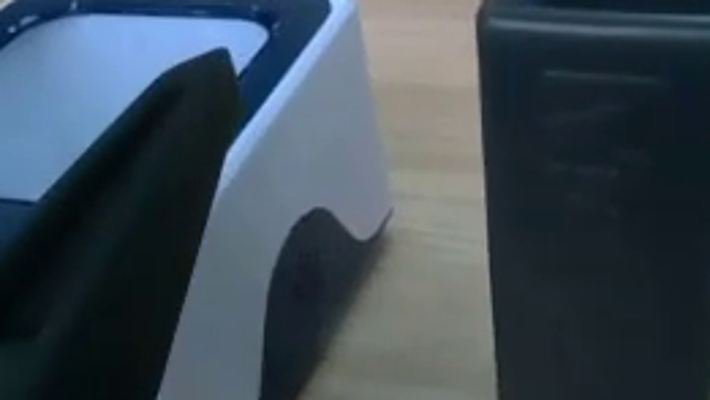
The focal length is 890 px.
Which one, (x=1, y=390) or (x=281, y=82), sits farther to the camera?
(x=281, y=82)

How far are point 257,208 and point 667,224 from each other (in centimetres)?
8.2

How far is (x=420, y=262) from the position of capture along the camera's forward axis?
0.719 feet

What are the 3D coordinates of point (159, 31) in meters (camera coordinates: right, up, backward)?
(-0.043, 0.039, -0.209)

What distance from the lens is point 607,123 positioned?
9.9 centimetres

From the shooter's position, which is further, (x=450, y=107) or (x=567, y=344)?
(x=450, y=107)

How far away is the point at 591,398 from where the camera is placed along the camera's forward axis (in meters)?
0.12

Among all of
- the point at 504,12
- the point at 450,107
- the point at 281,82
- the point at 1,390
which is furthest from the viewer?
the point at 450,107

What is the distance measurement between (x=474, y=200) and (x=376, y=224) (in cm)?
3.5

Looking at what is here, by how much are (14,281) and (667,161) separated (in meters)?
0.07

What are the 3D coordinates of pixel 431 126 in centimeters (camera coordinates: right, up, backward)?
(2.4, 2.3, -27.6)

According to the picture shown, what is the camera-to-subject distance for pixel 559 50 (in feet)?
0.32

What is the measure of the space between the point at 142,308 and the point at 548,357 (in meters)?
0.06

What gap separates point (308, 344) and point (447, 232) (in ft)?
0.18

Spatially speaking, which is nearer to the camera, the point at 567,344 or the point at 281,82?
the point at 567,344

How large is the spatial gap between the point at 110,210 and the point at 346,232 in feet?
0.37

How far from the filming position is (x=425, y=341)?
0.20 metres

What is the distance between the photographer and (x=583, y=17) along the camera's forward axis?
3.78 inches

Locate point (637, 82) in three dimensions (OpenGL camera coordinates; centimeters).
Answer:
(3.2, 1.3, -9.5)

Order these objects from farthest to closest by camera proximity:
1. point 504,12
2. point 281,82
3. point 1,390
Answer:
point 281,82 > point 504,12 > point 1,390

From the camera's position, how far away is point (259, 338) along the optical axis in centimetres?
16.9

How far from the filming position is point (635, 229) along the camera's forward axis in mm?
106

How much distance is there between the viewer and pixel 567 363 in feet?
0.40
